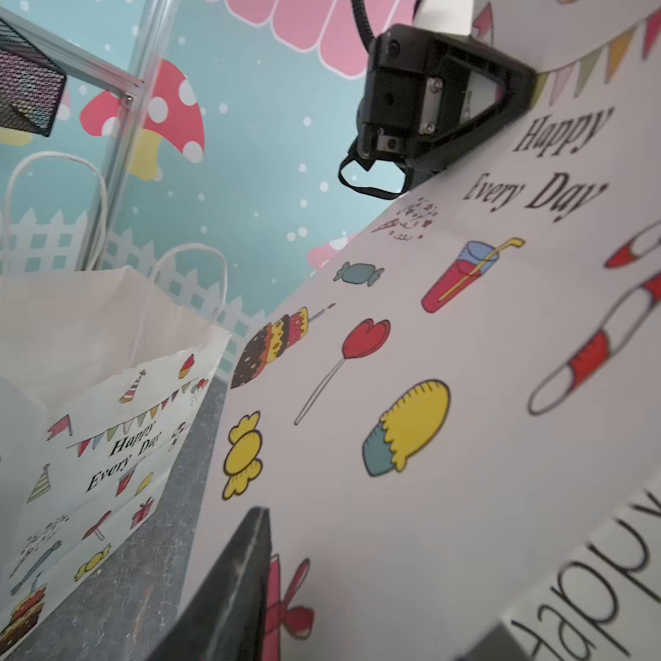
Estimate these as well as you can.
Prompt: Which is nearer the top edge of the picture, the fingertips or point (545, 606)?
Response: the fingertips

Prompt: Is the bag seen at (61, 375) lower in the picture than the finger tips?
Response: no

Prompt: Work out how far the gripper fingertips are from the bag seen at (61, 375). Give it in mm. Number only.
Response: 417

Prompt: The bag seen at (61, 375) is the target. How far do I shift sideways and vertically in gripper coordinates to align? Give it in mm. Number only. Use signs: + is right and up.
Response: (-291, -139)

